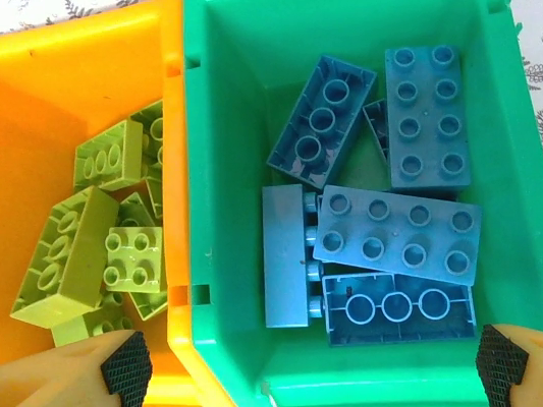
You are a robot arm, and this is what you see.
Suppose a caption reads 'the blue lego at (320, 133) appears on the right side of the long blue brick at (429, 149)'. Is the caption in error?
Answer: Yes
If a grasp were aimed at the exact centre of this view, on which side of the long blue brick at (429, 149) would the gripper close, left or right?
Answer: Left
